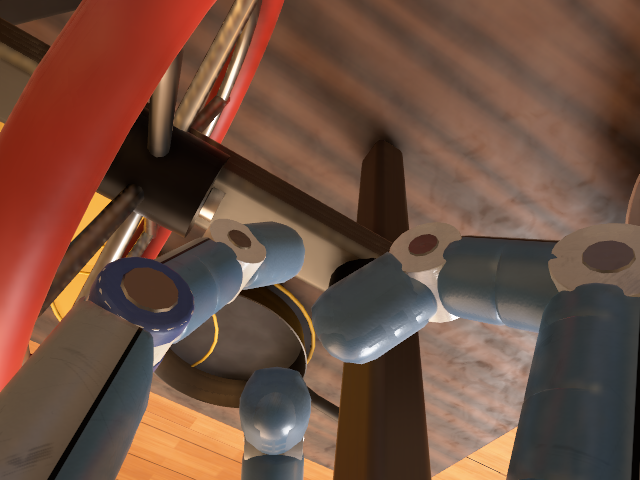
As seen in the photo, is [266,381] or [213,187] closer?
[266,381]

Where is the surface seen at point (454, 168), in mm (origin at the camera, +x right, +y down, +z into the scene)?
(151, -81, 495)

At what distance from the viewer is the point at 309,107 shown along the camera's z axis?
1.559 ft

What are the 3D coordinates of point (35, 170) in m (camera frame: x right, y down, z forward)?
(-0.075, -0.018, 0.116)

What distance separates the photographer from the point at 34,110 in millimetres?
115

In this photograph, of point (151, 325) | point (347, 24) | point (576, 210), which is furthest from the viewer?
point (576, 210)

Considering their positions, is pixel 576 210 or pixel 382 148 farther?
pixel 576 210

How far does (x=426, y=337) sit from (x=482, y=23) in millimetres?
422

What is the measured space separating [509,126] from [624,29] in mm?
123

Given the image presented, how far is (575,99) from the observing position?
1.441 feet

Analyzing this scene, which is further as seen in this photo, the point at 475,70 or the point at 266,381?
the point at 475,70

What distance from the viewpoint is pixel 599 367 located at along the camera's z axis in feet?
0.190

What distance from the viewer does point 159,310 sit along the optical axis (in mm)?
77

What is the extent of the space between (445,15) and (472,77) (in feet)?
0.214

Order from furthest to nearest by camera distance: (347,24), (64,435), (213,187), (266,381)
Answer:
(347,24)
(213,187)
(266,381)
(64,435)

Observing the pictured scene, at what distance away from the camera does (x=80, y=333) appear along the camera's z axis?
0.067 meters

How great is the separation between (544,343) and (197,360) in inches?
28.87

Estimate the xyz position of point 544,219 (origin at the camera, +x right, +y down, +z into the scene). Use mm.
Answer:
(265, -24, 518)

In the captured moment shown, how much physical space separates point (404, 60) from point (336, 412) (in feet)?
1.666

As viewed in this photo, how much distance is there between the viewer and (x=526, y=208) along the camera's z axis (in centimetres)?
51.3

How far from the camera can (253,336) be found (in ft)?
2.247

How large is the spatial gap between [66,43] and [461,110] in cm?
41.1

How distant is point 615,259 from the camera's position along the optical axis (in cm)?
7.0
